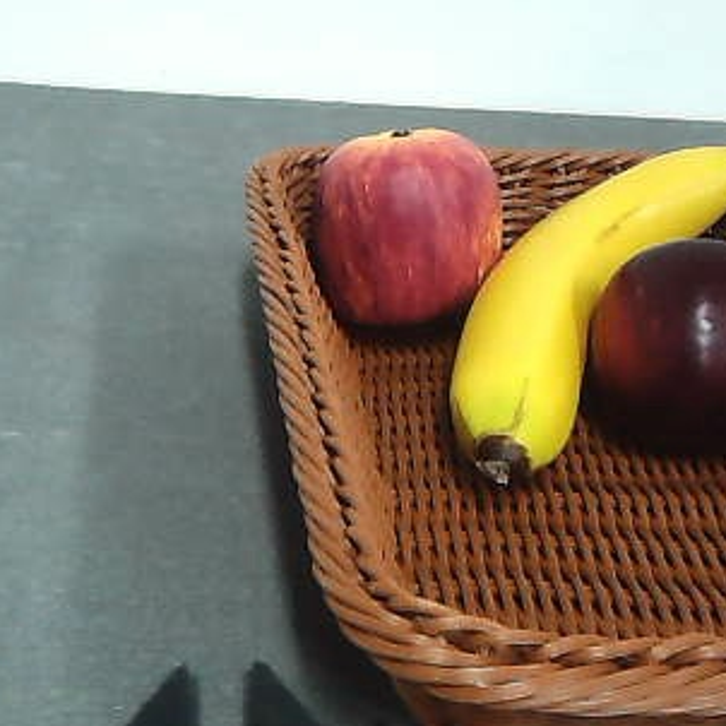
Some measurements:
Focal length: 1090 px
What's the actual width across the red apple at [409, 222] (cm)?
6.5
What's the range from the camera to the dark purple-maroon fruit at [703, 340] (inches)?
12.6
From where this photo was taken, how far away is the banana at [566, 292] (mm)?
354
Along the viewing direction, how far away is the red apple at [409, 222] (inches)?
14.3
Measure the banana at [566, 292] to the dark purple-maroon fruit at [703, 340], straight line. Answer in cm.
4.9
